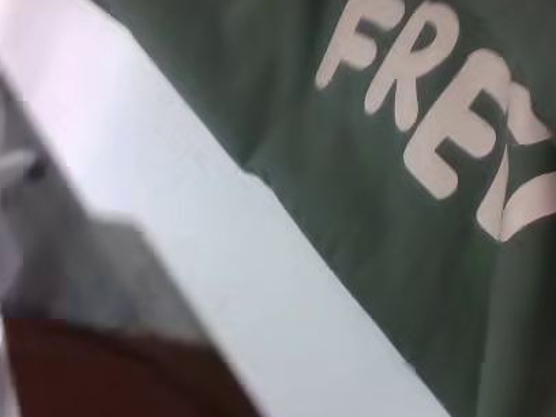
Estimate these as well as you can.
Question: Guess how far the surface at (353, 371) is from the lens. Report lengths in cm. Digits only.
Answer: 33.2

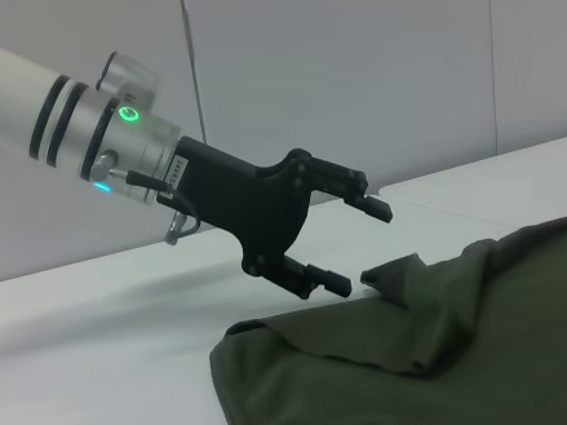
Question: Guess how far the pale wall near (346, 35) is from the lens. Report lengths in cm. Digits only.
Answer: 88.0

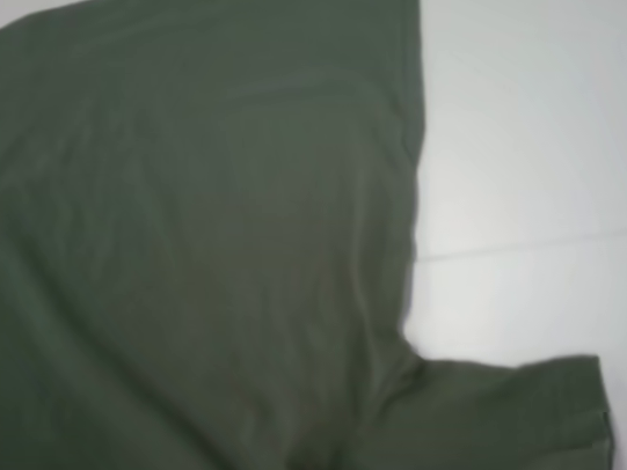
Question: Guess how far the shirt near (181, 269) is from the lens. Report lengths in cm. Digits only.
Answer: 44.2

